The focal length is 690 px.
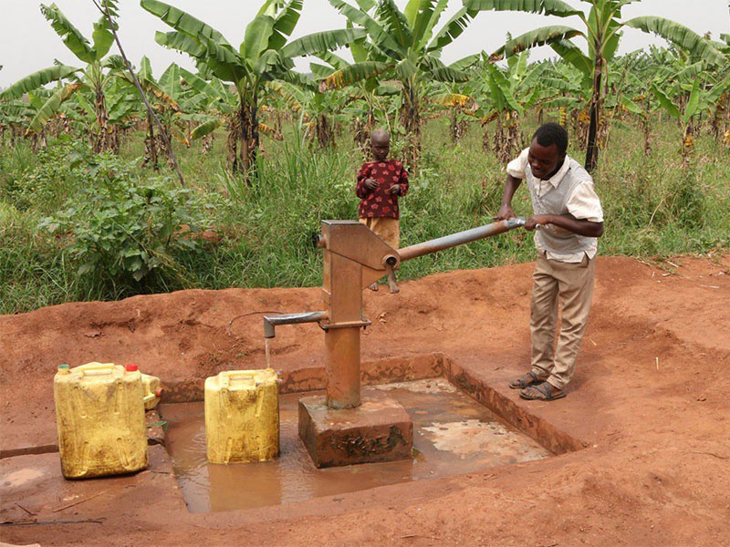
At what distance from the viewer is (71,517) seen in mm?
2977

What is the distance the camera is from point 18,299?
587 centimetres

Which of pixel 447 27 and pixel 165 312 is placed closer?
pixel 165 312

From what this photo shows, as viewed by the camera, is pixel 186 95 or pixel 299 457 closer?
pixel 299 457

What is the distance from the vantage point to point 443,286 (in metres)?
6.16

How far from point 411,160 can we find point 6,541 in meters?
6.65

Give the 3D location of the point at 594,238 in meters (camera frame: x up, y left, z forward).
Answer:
(0.20, -1.34, 4.04)

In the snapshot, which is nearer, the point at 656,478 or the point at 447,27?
the point at 656,478

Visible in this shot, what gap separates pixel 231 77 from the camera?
29.2 ft

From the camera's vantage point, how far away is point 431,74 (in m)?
10.5

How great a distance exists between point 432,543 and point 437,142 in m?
15.8

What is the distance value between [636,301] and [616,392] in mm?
1602

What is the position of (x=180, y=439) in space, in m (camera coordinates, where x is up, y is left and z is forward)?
(-0.98, 1.09, 4.09)

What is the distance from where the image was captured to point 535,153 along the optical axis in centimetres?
383

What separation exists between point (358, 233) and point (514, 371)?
6.03 feet

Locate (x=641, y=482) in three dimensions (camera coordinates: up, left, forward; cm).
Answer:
(-86, -113, 284)

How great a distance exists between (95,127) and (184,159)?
2.14 meters

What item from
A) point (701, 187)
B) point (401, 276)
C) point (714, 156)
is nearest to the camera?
point (401, 276)

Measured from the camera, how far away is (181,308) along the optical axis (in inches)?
216

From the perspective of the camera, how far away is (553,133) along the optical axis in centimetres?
379

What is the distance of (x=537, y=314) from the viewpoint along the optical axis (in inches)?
173

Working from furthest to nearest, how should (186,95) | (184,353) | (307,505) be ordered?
(186,95) → (184,353) → (307,505)

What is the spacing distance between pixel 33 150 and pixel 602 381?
1476cm
